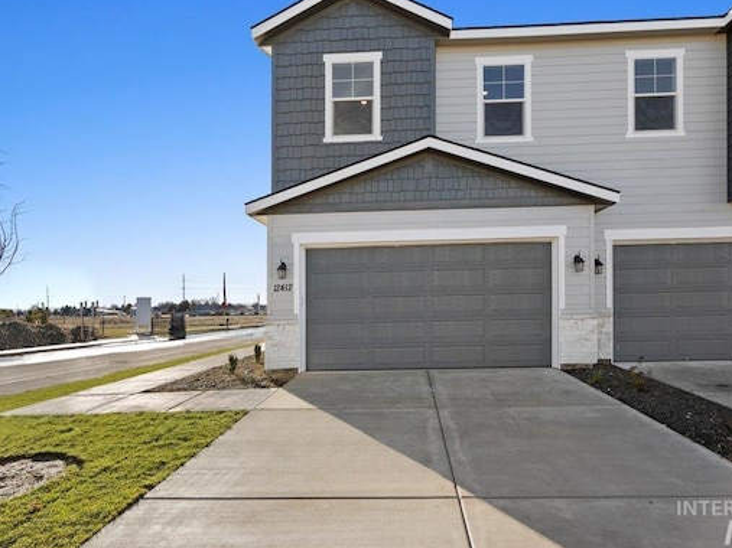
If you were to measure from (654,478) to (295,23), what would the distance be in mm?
10652

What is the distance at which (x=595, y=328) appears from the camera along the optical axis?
8.66 m

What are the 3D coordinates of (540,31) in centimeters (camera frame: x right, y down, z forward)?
(384, -532, 1005)

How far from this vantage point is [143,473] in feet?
14.8

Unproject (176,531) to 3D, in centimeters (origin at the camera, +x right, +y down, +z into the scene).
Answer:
(-137, 189, 347)

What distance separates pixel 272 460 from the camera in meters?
4.73

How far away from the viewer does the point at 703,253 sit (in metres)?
9.54

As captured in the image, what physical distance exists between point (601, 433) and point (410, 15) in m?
9.12

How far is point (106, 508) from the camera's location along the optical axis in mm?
3814

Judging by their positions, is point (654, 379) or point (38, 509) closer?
point (38, 509)

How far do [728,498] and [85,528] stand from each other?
4.98 meters

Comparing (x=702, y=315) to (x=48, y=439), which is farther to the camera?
(x=702, y=315)

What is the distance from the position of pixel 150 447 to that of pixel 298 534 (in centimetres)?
269

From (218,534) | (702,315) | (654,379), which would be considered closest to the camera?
(218,534)

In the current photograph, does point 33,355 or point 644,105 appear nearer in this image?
point 644,105

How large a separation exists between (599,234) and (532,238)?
6.68 feet

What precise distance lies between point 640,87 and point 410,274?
6.73 meters

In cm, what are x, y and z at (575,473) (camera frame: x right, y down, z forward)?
(193, 184, 415)

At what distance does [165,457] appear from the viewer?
490 centimetres

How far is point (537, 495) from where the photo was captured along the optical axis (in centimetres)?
375

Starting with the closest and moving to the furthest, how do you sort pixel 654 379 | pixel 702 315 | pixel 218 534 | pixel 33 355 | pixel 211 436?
pixel 218 534 < pixel 211 436 < pixel 654 379 < pixel 702 315 < pixel 33 355

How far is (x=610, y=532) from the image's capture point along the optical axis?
318 centimetres

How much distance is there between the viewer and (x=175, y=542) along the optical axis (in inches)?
131
